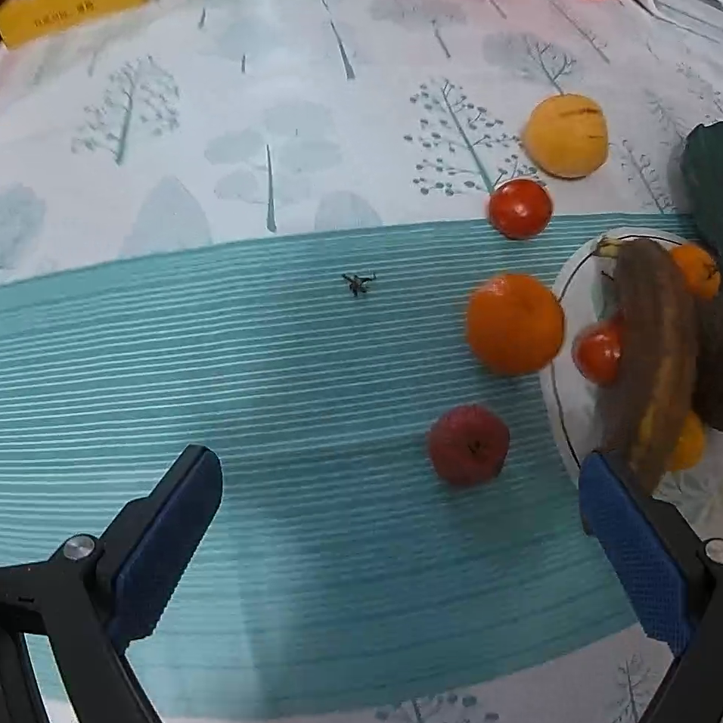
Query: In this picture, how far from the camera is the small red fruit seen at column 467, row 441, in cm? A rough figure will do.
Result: 18 cm
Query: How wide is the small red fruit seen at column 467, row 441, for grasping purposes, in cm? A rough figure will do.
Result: 3 cm
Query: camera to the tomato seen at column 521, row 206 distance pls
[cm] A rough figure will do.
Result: 23 cm
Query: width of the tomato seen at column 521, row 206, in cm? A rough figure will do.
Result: 3 cm
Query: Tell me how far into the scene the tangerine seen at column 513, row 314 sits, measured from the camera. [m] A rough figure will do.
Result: 0.19 m
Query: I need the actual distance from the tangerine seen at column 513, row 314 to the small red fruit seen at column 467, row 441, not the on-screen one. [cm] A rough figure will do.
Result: 6 cm
